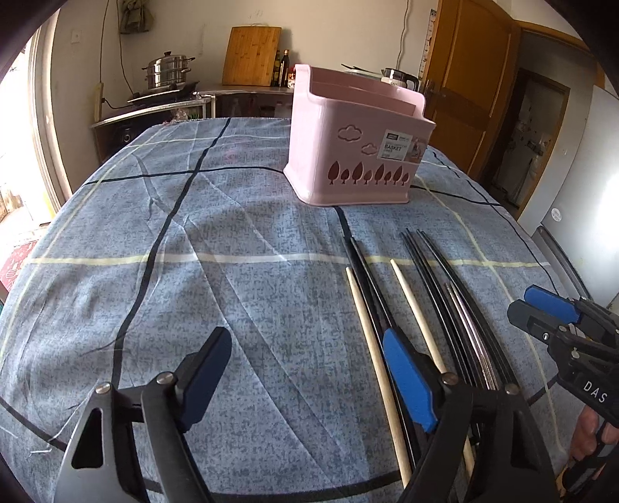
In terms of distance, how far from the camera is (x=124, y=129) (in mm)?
873

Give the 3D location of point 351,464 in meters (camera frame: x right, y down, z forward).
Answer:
(0.023, 0.097, 0.085)

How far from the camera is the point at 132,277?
142 millimetres

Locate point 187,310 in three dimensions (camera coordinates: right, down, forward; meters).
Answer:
(-0.074, 0.028, 0.133)

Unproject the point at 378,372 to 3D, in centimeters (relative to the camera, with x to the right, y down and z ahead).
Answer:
(4.2, 6.1, 12.3)

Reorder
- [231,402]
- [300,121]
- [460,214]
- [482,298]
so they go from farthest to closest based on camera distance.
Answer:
1. [460,214]
2. [300,121]
3. [482,298]
4. [231,402]

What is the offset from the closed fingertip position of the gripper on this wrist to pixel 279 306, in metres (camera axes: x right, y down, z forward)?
(-0.016, -0.010, 0.016)

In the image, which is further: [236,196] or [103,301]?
[236,196]

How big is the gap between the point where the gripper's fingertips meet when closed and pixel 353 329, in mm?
32

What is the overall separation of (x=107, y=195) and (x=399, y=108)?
366 mm

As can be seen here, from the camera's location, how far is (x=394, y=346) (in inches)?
3.85

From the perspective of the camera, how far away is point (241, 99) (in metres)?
1.11

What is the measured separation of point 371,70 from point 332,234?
1617 mm

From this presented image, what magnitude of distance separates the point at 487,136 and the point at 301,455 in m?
2.01

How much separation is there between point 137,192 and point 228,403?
24.4 centimetres

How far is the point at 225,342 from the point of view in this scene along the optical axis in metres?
0.10

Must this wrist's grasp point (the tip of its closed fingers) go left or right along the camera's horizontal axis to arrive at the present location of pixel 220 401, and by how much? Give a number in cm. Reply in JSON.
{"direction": "left", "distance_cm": 4.3}

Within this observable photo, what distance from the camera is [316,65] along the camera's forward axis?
109.3 centimetres

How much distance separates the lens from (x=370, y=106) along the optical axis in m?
0.17

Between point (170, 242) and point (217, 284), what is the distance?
6.1 cm

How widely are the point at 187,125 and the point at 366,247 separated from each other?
47.0 cm

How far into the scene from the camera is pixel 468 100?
97.3cm

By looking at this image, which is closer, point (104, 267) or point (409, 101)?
point (104, 267)

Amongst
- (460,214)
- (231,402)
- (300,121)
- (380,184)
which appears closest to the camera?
(231,402)

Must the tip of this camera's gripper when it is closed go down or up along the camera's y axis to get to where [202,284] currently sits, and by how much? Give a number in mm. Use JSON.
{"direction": "up", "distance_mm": 23}

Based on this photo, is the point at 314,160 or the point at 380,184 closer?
the point at 314,160

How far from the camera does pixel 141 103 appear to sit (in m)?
0.76
